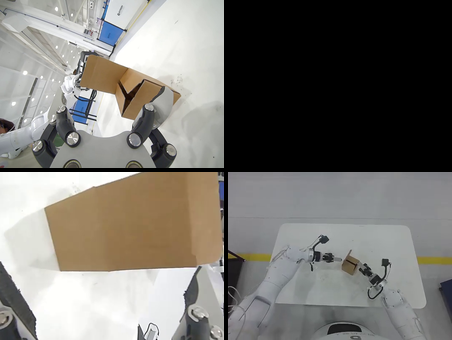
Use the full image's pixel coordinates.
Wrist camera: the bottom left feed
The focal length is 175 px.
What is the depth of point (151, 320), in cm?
204.1
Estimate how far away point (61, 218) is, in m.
0.192
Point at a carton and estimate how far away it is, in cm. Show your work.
Pixel: (137, 223)
Endpoints: (128, 177), (150, 268)
Apparent span = √((150 - 128)² + (268 - 177)²) = 94 px
Real span ≈ 7.6 cm
Distance = focal length · real span / apparent span = 175 · 7.6 / 94 = 14.1 cm
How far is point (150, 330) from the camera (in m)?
1.862
